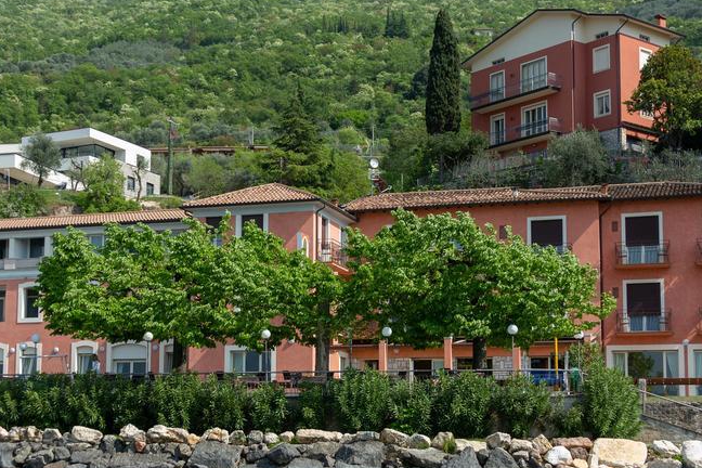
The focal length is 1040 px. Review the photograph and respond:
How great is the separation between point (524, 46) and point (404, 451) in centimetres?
3650

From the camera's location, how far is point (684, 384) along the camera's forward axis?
37.5 m

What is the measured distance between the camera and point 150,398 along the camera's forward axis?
34.8 m

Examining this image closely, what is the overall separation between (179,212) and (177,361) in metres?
9.23

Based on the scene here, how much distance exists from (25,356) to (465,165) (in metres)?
25.2

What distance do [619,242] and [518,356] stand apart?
26.2 feet

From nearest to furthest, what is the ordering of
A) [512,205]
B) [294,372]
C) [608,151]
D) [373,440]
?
1. [373,440]
2. [294,372]
3. [512,205]
4. [608,151]

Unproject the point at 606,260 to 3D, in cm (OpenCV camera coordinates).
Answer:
(1059, 114, 4422)

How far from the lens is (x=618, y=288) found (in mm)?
44048

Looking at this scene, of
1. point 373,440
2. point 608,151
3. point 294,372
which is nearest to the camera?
point 373,440

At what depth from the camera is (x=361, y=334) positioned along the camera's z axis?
126 feet

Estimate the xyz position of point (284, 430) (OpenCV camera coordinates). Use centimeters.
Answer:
(-217, 641, 3366)

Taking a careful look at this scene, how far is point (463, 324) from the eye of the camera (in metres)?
33.8

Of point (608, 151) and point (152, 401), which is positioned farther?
point (608, 151)

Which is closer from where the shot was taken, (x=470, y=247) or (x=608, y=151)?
(x=470, y=247)

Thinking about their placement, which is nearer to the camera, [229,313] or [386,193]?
[229,313]

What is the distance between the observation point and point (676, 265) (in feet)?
143

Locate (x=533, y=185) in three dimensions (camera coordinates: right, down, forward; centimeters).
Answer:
(902, -235, 5271)

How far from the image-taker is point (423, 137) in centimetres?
6558

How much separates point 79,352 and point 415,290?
17.8 metres

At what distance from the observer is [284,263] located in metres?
37.9

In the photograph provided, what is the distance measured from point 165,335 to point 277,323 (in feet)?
24.0

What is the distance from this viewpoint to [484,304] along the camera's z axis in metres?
34.7
